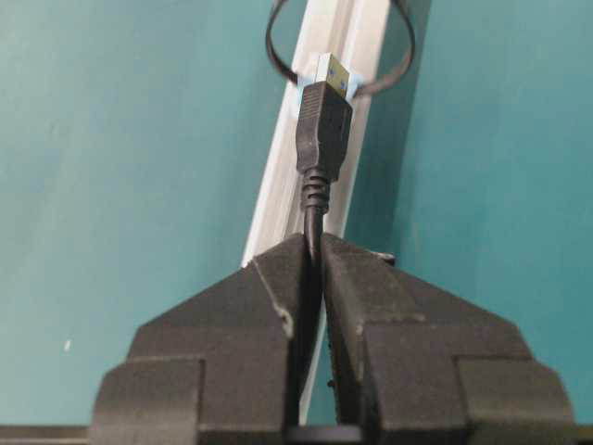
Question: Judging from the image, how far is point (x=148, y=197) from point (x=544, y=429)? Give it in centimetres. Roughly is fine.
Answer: About 18 cm.

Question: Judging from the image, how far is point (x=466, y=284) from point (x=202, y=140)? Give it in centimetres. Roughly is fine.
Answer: About 11 cm.

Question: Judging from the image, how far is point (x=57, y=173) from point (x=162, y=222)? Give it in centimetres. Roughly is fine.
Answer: About 4 cm.

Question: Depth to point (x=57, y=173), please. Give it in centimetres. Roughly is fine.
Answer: Looks like 22 cm.

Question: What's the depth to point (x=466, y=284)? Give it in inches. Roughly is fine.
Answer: I'd say 9 in.

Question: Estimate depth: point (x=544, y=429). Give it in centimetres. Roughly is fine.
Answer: Maybe 7 cm.

